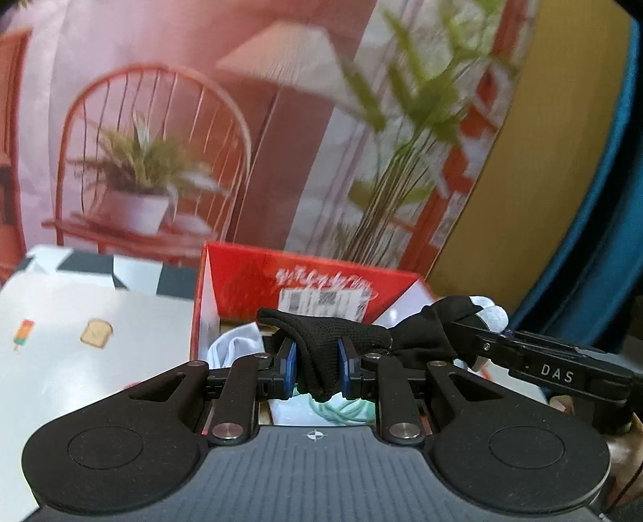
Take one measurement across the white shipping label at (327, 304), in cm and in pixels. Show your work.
Actual size ~ 12.7 cm
Endpoints: (278, 304), (367, 305)
Size in the image = sqrt((367 - 278)**2 + (305 - 304)**2) = 89 px
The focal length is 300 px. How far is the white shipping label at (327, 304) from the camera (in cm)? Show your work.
Distance = focal length * actual size / size in the image = 300 * 12.7 / 89 = 42.8 cm
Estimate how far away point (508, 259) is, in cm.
63.8
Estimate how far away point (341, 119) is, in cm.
48.9
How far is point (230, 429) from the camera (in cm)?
6.1
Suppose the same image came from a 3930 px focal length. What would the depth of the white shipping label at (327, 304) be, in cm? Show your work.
Distance = focal length * actual size / size in the image = 3930 * 12.7 / 89 = 560.8 cm
